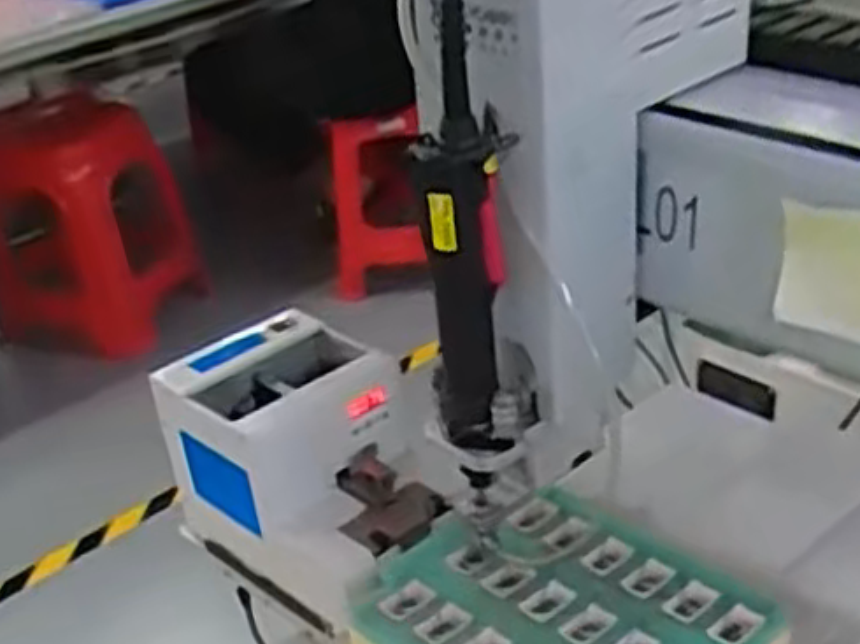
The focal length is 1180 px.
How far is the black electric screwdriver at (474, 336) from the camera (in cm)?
65.3
